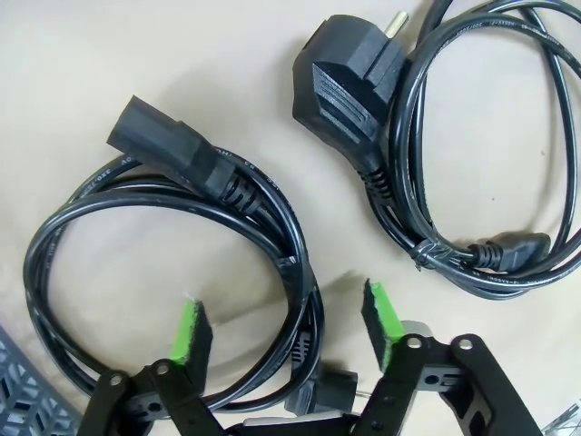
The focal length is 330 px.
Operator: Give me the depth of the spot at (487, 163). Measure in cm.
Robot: approximately 14.1 cm
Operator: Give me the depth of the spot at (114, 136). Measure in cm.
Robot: approximately 9.2 cm
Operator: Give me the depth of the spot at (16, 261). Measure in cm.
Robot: approximately 13.6 cm
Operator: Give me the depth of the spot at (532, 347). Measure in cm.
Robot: approximately 20.0 cm
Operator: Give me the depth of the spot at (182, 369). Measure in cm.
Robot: approximately 9.7 cm
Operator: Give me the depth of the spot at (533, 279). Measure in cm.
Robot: approximately 13.5 cm
